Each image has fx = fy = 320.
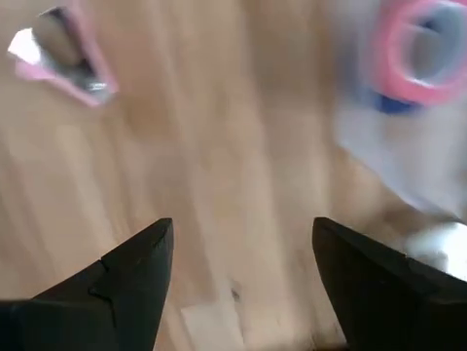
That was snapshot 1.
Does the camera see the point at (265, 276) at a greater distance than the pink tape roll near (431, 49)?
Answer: Yes
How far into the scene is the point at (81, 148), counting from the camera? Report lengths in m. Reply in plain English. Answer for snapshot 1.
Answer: About 0.201 m.
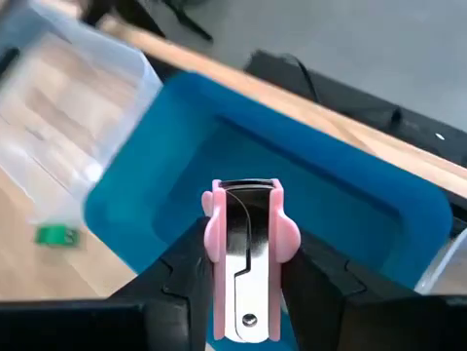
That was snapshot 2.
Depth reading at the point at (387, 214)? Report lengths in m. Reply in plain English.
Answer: Around 0.198 m.
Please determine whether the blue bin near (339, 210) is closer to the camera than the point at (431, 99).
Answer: Yes
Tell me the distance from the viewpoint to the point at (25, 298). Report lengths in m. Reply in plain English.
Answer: It's about 0.275 m away.
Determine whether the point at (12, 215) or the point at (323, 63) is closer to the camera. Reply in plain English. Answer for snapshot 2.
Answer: The point at (12, 215), by the look of it.
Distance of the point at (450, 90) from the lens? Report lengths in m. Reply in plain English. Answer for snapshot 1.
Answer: I'd say 0.168 m.
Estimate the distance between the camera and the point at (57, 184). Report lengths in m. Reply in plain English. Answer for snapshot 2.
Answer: Somewhere near 0.302 m.
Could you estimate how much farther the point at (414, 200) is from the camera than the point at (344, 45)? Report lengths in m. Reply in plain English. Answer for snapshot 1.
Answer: Something like 0.039 m.
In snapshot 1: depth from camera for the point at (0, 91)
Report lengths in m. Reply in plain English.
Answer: Roughly 0.182 m.
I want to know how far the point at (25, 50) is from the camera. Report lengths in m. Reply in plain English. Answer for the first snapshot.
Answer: Maybe 0.175 m.
